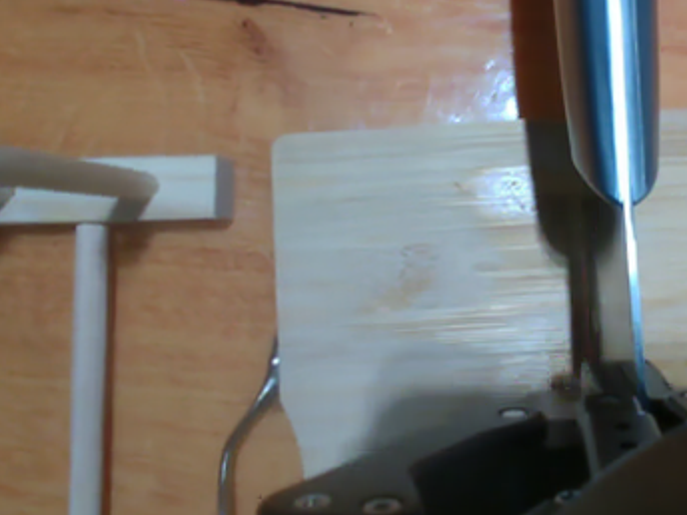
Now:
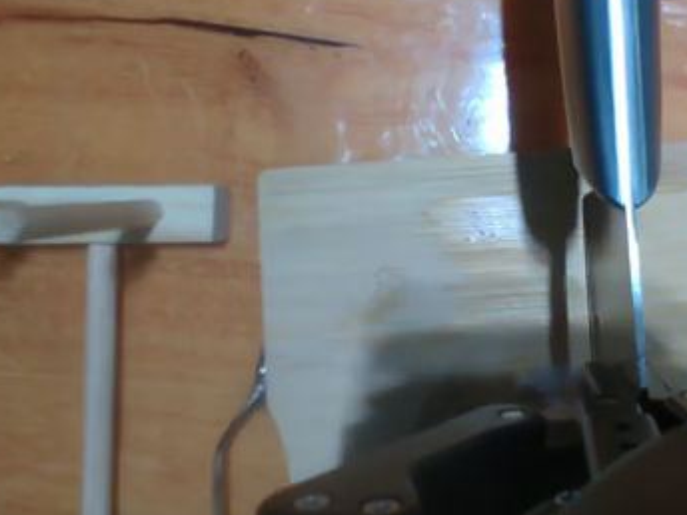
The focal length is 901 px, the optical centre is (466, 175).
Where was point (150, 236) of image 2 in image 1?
[145, 213]
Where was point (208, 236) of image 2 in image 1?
[211, 213]
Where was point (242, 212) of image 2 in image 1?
[246, 196]
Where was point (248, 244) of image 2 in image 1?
[253, 229]
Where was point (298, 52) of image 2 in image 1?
[309, 22]
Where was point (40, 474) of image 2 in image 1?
[17, 492]
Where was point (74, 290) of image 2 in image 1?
[59, 284]
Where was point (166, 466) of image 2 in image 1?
[159, 482]
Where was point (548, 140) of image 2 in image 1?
hidden
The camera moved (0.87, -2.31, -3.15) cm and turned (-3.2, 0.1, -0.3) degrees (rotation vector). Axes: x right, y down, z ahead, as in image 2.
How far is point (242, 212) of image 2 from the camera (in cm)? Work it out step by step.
In image 1: (246, 196)
Lens distortion: small
Without the rotation = (246, 196) rotated by (3.2, -0.1, 0.3) degrees = (244, 145)
Shift in y = 145 - 212 = -67 px
Pixels from centre = 145 - 175 = -30 px
Depth = (focal length * move down - pixels from centre * move ahead) / shift = (901 * (-2.31) - (-30) * (-3.15)) / (-67) = (-2081.31 - 94.5) / (-67) = -2175.81 / (-67) = 32.5 cm
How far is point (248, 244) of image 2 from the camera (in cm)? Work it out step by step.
In image 1: (253, 229)
Lens distortion: small
Without the rotation = (253, 229) rotated by (3.2, -0.1, 0.3) degrees = (252, 178)
Shift in y = 178 - 244 = -66 px
Pixels from centre = 178 - 175 = 3 px
Depth = (focal length * move down - pixels from centre * move ahead) / shift = (901 * (-2.31) - 3 * (-3.15)) / (-66) = (-2081.31 - (-9.45)) / (-66) = -2071.86 / (-66) = 31.4 cm
